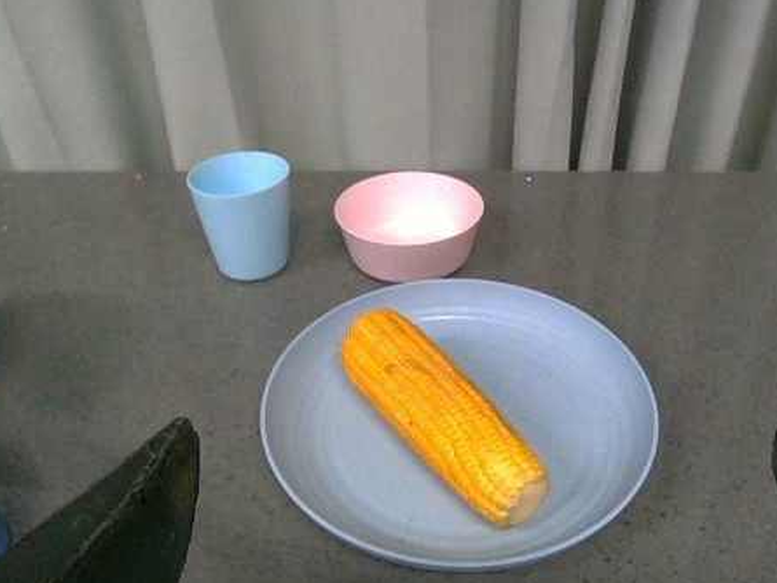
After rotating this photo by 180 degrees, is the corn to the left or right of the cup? left
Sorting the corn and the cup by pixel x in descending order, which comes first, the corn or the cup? the corn
